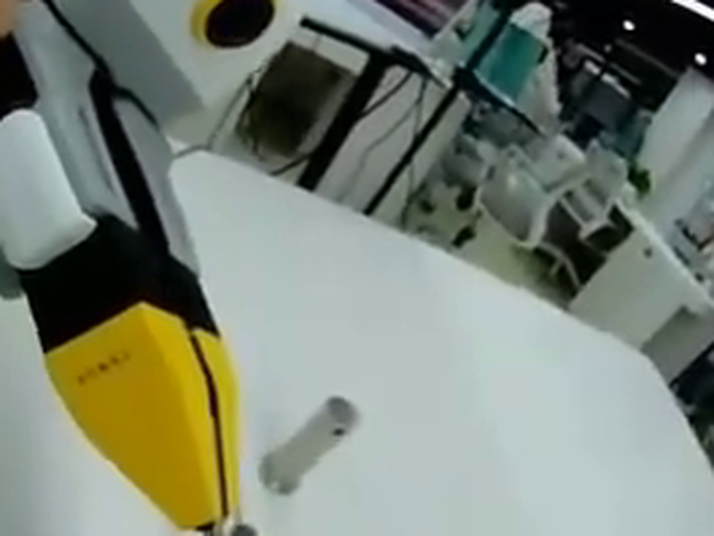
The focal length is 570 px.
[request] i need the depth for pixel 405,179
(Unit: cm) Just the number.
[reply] 226.8
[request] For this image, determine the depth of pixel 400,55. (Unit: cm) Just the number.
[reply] 61.8
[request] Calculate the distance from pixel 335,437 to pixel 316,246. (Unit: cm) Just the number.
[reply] 28.0
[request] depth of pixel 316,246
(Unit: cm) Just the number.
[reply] 53.4
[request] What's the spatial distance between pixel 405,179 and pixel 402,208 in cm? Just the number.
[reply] 20.2
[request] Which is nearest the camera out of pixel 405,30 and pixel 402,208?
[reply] pixel 405,30
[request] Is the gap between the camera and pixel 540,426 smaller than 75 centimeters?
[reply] Yes
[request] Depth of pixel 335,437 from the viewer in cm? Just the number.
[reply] 27.6
